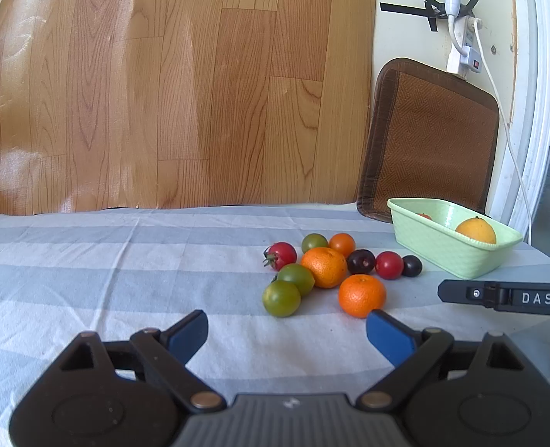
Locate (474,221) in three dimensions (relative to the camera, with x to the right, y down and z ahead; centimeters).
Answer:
(25.9, -0.8, 31.1)

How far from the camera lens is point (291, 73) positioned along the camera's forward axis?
432 mm

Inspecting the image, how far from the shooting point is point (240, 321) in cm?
20.3

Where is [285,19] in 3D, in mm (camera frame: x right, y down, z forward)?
(12, -341, 391)

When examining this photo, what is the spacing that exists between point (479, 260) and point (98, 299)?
383 millimetres

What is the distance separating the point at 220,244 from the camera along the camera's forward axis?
32.5cm

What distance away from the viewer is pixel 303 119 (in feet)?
1.530

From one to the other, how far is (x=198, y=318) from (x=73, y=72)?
19.56 inches

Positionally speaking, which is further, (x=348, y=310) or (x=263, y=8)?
(x=263, y=8)

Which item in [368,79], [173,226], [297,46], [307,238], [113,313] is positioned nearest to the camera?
[113,313]

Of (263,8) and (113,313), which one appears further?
(263,8)

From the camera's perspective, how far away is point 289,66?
1.401 feet

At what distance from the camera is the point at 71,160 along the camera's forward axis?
15.99 inches

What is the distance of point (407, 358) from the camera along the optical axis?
0.233ft

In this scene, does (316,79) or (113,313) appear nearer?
(113,313)

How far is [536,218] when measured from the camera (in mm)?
498

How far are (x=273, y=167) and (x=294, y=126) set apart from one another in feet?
0.263

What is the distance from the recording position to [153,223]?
0.379 m

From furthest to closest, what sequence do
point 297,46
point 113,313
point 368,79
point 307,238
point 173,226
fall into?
point 368,79
point 297,46
point 173,226
point 307,238
point 113,313

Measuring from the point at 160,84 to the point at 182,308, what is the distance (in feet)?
1.201

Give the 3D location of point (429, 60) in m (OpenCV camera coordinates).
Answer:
(0.302, -0.337, 0.450)

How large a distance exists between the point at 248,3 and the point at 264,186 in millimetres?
328

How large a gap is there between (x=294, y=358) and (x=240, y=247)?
0.168 meters
